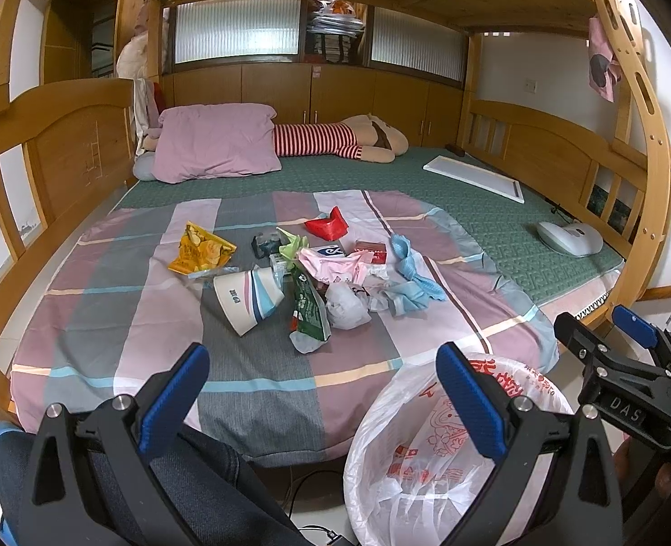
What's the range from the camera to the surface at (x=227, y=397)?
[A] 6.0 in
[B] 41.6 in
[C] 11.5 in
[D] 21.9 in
C
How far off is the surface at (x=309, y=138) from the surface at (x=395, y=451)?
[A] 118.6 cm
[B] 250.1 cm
A
